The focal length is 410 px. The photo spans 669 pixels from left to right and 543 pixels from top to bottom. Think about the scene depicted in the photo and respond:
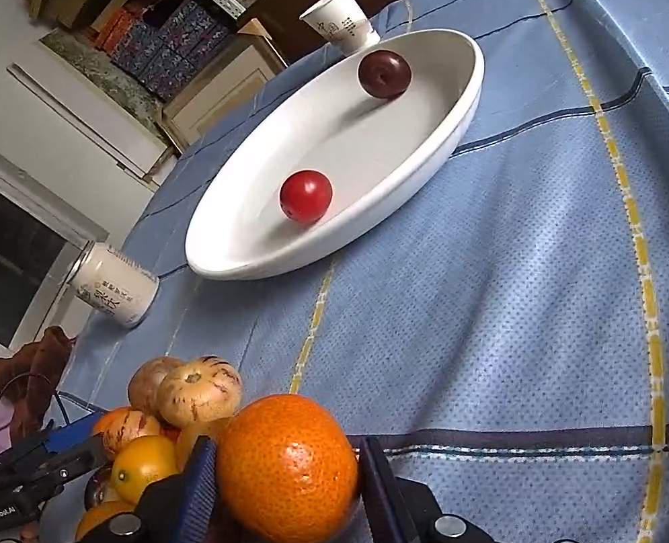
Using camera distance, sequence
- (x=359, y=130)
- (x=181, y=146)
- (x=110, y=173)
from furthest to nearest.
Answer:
1. (x=181, y=146)
2. (x=110, y=173)
3. (x=359, y=130)

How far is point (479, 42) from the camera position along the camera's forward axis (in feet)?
1.008

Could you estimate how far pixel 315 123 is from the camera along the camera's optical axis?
1.239ft

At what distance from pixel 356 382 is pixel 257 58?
56.32 inches

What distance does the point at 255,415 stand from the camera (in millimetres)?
108

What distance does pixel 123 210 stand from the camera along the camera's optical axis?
152.6cm

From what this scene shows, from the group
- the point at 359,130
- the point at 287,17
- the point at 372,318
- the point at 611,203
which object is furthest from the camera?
the point at 287,17

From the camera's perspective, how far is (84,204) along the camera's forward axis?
140.1cm

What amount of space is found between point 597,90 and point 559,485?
8.06 inches

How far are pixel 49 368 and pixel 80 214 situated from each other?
2.860 ft

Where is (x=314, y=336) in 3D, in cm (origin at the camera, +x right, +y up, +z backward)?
(-1.0, -3.3, -21.1)

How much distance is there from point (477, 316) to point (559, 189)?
7.2cm

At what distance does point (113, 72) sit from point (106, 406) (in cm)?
177.5

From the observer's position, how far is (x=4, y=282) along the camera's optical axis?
1.189m

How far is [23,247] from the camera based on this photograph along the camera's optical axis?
1.273 meters

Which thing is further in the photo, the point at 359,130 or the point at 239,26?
the point at 239,26

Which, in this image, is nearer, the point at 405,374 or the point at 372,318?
the point at 405,374

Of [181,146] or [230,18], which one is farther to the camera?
[181,146]

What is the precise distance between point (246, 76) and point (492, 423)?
1519mm

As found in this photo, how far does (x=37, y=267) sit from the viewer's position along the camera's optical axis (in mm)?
1305

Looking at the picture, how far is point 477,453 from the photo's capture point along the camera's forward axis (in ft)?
0.398

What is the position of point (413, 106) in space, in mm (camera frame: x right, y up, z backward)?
(59, 122, -284)

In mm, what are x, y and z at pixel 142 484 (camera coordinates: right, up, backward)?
(-80, -88, -143)
